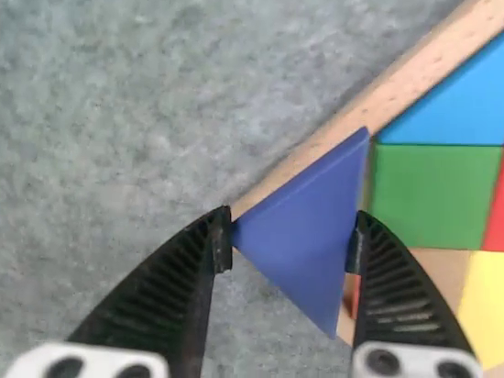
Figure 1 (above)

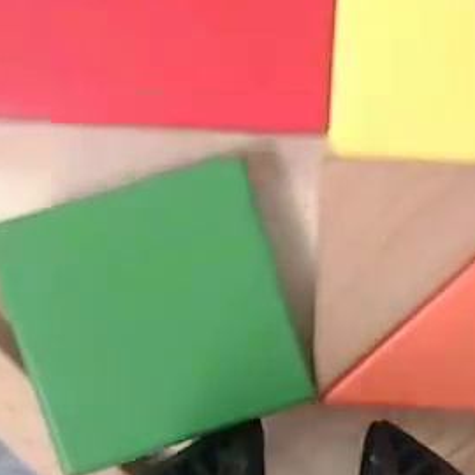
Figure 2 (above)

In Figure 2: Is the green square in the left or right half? Left.
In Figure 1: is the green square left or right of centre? Right.
